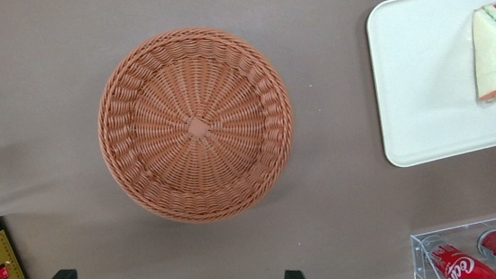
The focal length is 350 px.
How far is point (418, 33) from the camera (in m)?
0.545
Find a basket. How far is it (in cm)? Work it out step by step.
Location: (196, 108)
Edges: (98, 125), (291, 125)
Apparent size = 291 - 98 = 193 px
True size ≈ 29.0 cm
Distance from the camera = focal length × true size / apparent size = 350 × 29.0 / 193 = 52.6 cm
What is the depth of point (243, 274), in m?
0.638
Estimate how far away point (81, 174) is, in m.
0.601
